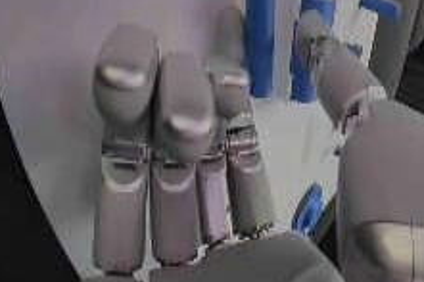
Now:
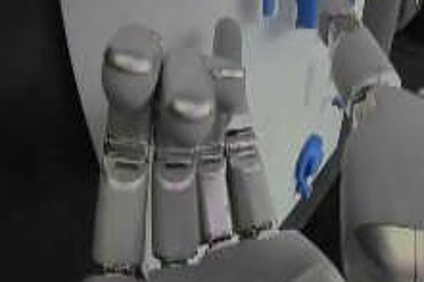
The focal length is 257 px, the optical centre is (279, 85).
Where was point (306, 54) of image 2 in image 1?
[304, 119]
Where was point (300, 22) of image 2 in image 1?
[296, 92]
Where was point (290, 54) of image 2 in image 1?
[285, 118]
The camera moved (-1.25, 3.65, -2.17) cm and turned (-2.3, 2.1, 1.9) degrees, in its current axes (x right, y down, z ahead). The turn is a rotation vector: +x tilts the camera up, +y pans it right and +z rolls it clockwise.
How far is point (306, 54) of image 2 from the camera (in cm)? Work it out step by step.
Match in image 1: (304, 119)
Lens distortion: too large to triangulate
Depth by eye ≈ 26.1 cm
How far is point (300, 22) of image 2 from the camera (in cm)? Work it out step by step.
Match in image 1: (296, 92)
Lens distortion: too large to triangulate
Depth by eye ≈ 19.4 cm
